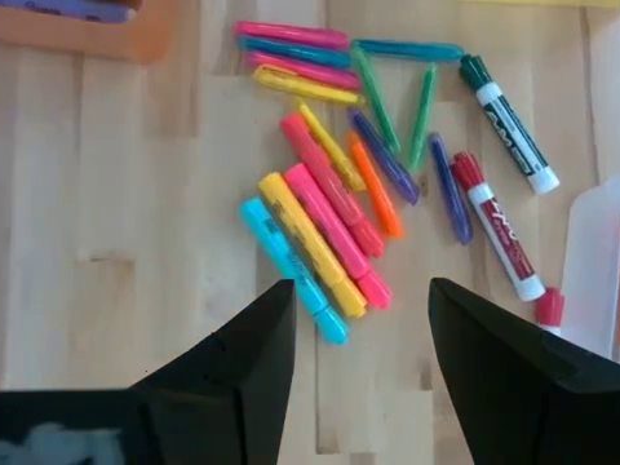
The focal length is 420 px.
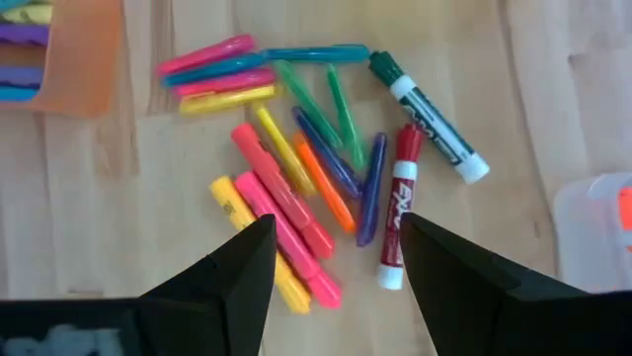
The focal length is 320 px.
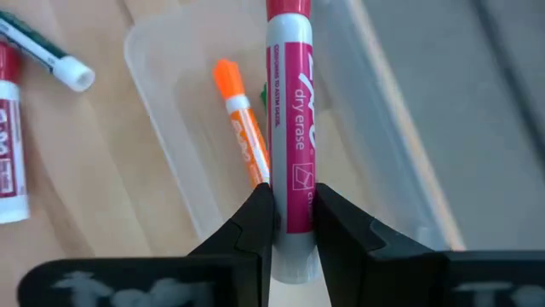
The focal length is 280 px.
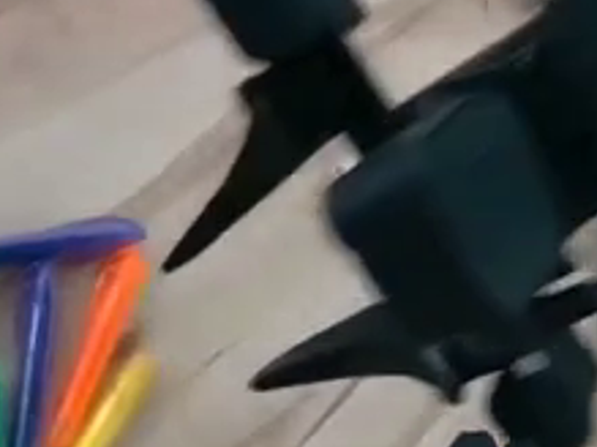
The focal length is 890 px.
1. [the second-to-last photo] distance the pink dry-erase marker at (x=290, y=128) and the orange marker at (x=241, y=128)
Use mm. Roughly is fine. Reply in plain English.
As the crow flies, the pink dry-erase marker at (x=290, y=128) to the orange marker at (x=241, y=128) is 104 mm.
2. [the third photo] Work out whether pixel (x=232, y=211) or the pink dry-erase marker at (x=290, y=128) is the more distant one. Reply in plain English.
Of pixel (x=232, y=211) and the pink dry-erase marker at (x=290, y=128), the one sitting further away is pixel (x=232, y=211).
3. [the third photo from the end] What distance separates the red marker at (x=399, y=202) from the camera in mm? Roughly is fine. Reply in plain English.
The red marker at (x=399, y=202) is at a depth of 234 mm.
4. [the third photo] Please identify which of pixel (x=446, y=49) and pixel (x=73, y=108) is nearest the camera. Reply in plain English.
Weighing pixel (x=446, y=49) against pixel (x=73, y=108) for camera distance, the nearer is pixel (x=73, y=108).
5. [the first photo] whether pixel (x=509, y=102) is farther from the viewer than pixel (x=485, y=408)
Yes
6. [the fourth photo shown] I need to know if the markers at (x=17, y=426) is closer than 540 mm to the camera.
Yes
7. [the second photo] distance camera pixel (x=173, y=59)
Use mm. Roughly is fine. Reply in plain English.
The depth at pixel (x=173, y=59) is 267 mm.
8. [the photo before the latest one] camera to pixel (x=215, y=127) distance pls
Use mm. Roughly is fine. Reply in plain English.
The estimated depth of pixel (x=215, y=127) from the camera is 209 mm.
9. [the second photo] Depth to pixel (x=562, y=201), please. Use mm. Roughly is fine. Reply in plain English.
Pixel (x=562, y=201) lies at roughly 229 mm from the camera.
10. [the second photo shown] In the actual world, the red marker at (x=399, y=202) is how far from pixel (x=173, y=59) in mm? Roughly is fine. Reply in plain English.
The direct distance between the red marker at (x=399, y=202) and pixel (x=173, y=59) works out to 217 mm.
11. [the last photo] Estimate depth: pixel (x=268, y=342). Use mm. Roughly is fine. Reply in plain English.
The estimated depth of pixel (x=268, y=342) from the camera is 402 mm.
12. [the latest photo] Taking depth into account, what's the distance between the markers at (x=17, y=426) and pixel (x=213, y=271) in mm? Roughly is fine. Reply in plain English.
Measured point to point, the markers at (x=17, y=426) and pixel (x=213, y=271) are 107 mm apart.
